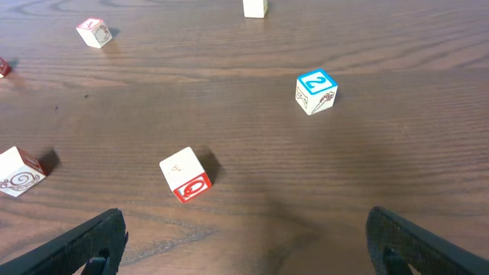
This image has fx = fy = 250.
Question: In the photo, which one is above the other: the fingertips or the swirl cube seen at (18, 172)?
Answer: the swirl cube seen at (18, 172)

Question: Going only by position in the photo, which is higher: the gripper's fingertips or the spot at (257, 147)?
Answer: the spot at (257, 147)

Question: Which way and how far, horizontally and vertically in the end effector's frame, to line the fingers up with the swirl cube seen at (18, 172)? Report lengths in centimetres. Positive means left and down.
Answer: 20.5, 5.2

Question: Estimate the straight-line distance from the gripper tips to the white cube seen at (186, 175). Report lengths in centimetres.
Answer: 11.8

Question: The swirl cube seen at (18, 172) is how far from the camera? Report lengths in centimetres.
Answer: 22.5

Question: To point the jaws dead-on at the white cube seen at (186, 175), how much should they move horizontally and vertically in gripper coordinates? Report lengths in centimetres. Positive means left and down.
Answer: 4.7, 4.3

